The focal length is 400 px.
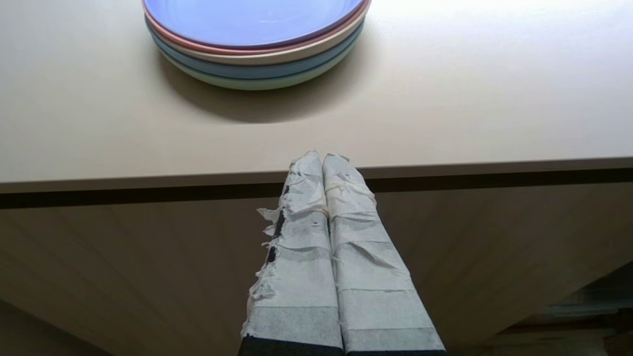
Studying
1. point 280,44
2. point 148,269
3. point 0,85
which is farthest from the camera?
point 148,269

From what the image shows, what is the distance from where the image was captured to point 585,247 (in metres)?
0.435

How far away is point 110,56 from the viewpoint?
12.60 inches

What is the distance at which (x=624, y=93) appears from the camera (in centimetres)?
32.2

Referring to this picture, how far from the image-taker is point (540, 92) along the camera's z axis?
319mm

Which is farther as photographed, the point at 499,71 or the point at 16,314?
the point at 16,314

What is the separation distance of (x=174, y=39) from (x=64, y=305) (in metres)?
0.411

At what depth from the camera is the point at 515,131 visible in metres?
0.300

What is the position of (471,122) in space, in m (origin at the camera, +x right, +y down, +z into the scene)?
(0.114, -0.040, 0.302)

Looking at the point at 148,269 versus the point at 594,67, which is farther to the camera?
the point at 148,269

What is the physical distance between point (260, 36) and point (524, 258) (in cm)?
36.9

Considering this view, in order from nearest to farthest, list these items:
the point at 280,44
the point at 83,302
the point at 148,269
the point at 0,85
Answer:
the point at 280,44 → the point at 0,85 → the point at 148,269 → the point at 83,302

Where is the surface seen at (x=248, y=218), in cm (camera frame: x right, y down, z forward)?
(-5.6, 3.3, 31.8)

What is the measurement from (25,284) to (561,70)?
0.560 m

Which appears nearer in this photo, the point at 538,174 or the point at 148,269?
the point at 538,174

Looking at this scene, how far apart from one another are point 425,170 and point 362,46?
12.4 cm

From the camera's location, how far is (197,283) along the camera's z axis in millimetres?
437

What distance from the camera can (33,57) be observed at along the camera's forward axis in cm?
31.7

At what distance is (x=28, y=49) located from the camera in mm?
322

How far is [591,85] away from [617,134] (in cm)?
4.7

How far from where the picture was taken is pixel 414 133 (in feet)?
0.967

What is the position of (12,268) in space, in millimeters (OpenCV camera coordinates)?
(-306, 91, 372)

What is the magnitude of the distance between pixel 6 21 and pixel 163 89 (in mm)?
175
